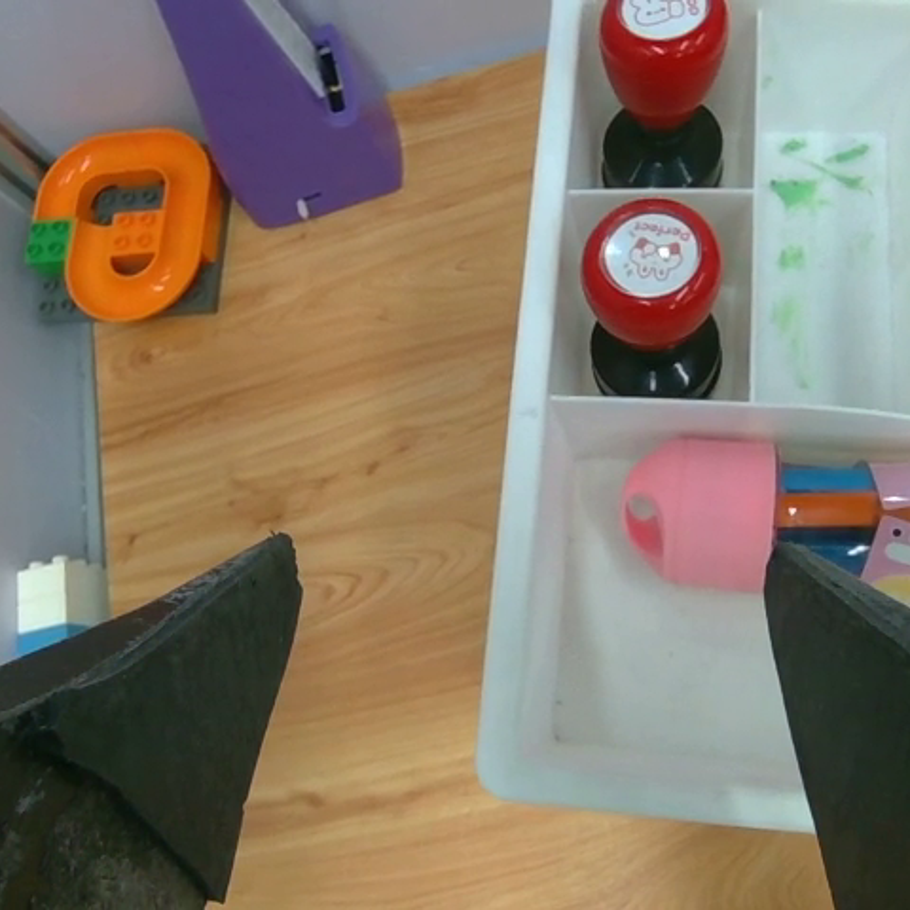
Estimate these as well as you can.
> Does the purple dispenser lie on the left-hand or right-hand side of the gripper?
left
> The purple dispenser: still ahead of the fingertips after they advance 29 cm in the direction they face? Return a boolean.
True
